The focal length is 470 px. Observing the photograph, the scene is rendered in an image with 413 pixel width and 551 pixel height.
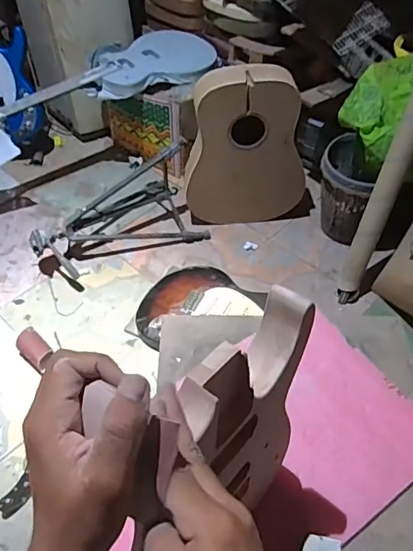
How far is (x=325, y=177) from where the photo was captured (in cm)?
138.4

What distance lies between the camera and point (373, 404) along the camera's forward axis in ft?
2.449

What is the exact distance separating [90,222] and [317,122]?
893 mm

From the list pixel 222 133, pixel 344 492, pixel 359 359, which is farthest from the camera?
pixel 222 133

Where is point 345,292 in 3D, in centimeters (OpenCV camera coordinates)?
(40.7, 5.1, 137.3)

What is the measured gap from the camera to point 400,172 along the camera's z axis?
1181mm

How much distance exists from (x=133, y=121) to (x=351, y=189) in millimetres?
804

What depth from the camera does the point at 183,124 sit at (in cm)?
158.6

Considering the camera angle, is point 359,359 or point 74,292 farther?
point 74,292

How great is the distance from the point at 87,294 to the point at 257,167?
642 mm

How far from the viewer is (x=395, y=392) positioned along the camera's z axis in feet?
2.496

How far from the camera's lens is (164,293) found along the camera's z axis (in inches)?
53.88

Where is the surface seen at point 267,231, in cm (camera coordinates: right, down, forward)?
(20.5, -14.8, 157.8)

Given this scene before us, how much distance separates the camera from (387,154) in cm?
121.1

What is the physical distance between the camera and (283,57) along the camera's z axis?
1550 millimetres

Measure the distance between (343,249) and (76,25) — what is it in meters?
1.152

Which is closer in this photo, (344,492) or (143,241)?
(344,492)

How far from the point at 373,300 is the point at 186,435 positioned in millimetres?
1208

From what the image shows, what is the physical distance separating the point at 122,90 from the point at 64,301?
701mm

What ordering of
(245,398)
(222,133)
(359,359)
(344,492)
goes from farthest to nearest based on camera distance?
(222,133)
(359,359)
(344,492)
(245,398)

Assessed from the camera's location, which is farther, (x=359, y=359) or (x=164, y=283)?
(x=164, y=283)

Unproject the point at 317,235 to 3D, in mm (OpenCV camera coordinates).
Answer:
(366, -132, 1556)

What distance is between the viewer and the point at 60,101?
1802 millimetres
